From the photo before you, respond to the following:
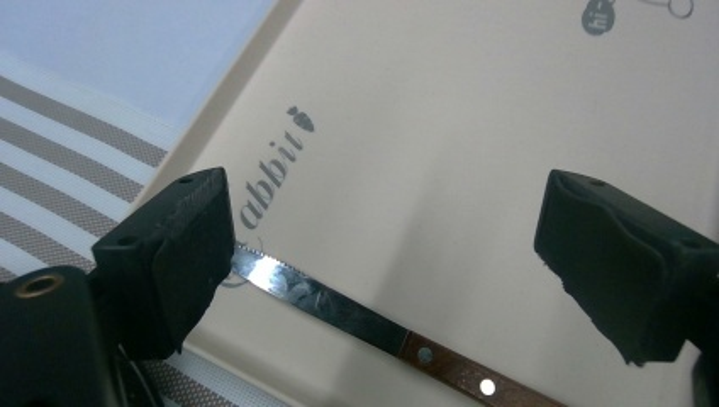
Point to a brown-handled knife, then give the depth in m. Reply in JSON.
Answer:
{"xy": [373, 319], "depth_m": 0.168}

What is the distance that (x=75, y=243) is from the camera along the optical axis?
0.612 ft

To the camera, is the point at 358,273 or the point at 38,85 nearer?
the point at 358,273

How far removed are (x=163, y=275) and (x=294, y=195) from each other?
0.411 feet

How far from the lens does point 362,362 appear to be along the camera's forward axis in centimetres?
16.2

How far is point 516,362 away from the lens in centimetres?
16.0

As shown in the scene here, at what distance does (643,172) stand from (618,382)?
0.347ft

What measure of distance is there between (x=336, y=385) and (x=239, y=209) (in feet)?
0.317

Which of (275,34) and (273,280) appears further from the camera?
(275,34)

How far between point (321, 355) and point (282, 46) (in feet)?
0.583

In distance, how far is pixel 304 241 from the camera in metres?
0.182

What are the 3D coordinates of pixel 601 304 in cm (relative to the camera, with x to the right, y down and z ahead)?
(5.2, 2.2, 7.9)

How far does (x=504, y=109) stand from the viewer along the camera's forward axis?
0.206 meters

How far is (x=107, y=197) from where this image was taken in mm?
195

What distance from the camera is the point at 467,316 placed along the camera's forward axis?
16.7cm

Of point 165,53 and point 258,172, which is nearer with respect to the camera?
point 258,172

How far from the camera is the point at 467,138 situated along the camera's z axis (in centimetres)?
20.0

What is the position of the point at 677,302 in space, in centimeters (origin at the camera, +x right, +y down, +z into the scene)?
(5.6, 1.8, 6.5)
